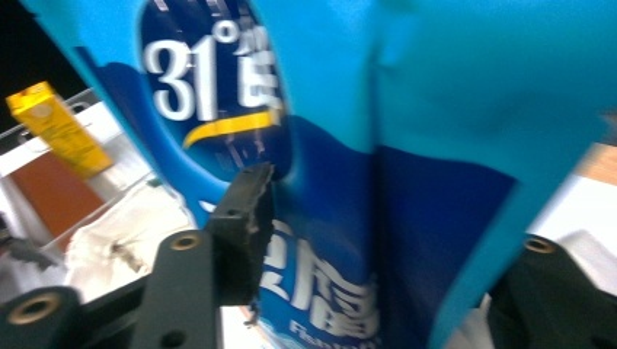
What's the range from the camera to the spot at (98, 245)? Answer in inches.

9.2

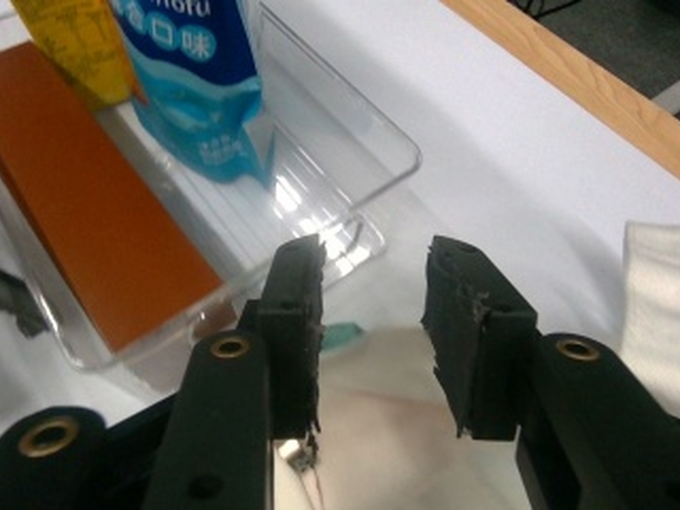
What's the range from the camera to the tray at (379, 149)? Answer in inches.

11.8

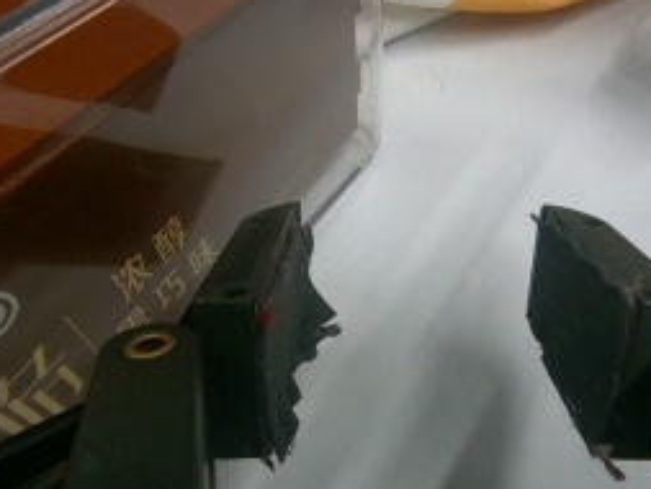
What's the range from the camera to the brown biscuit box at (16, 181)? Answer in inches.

2.8

